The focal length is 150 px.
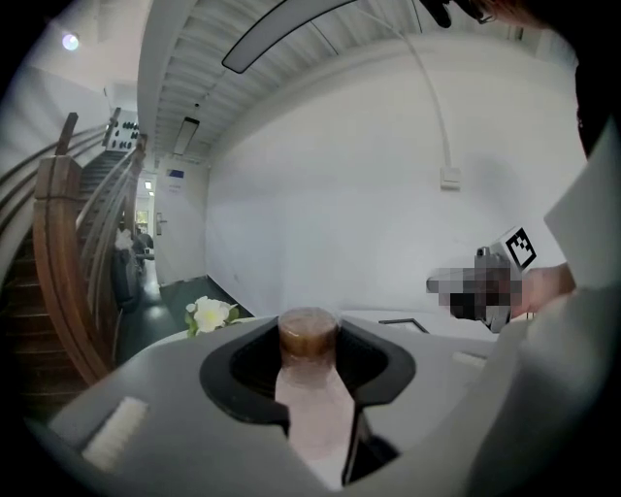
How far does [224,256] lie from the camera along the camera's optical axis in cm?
179.8

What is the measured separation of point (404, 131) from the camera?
0.56 metres

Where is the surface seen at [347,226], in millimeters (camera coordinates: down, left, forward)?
(-113, -212, 788)

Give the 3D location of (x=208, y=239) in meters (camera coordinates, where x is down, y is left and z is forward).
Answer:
(-0.133, 1.725, 2.205)

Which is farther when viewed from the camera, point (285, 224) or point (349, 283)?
point (285, 224)

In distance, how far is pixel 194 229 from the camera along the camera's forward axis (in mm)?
2161

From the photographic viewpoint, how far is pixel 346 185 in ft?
2.55

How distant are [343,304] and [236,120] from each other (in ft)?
8.98

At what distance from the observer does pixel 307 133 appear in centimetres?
92.2

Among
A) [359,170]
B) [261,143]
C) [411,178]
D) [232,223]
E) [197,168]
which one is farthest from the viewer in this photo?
[197,168]

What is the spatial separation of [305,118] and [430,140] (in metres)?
0.90

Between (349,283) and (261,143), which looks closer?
(349,283)

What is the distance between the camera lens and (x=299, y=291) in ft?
3.36

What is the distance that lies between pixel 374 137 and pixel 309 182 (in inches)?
18.99

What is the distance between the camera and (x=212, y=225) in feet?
6.68

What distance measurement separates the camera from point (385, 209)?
0.66 meters

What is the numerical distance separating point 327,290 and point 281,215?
0.65 metres

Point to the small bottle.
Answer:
(309, 388)
